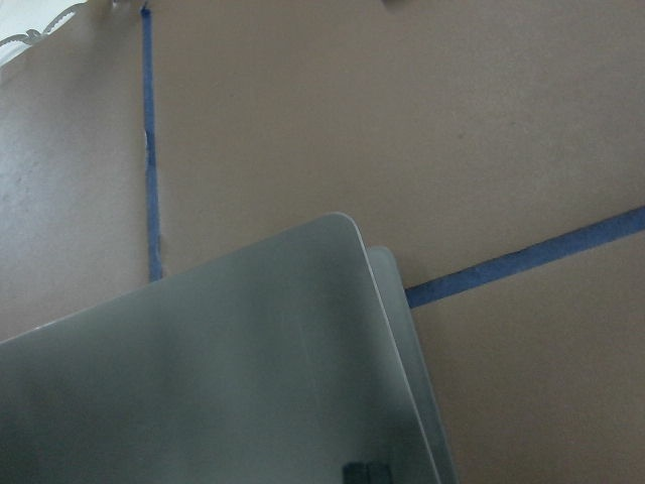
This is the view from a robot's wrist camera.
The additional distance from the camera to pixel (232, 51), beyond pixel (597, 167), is fourteen centimetres.
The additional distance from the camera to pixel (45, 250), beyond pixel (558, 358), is seventeen centimetres.
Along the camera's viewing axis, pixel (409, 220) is twenty-four centimetres out.
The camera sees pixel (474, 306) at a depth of twenty-one centimetres.
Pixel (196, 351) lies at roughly twenty-two centimetres from the camera.
